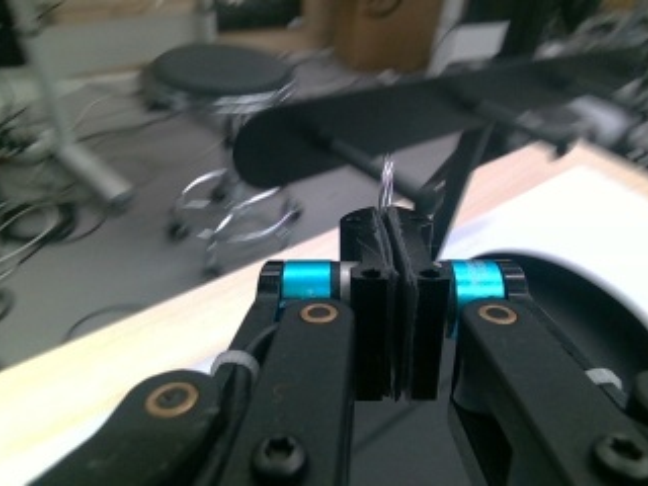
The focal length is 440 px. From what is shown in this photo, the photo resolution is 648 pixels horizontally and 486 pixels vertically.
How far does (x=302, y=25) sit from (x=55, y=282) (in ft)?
6.699

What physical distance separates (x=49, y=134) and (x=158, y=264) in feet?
2.526

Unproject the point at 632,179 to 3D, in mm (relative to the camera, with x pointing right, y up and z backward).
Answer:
(375, 78, -515)

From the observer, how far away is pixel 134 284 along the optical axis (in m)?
1.148

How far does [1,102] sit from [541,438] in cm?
214.0

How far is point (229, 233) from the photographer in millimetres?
1330

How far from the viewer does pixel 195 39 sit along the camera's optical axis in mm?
1578

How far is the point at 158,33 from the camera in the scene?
1.496 meters

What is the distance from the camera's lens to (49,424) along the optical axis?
24.1 cm

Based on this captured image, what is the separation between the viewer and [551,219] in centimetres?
42.8

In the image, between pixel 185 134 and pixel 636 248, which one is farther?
pixel 185 134

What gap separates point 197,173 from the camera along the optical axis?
1541 mm

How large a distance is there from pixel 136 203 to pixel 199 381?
1.446 meters

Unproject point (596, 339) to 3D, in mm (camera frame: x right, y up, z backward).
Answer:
(199, -70, -310)

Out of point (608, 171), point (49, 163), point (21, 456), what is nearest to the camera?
point (21, 456)

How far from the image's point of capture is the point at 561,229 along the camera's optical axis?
416 millimetres

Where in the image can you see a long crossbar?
[399, 114]

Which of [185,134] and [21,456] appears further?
[185,134]

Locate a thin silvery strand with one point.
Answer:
[387,181]
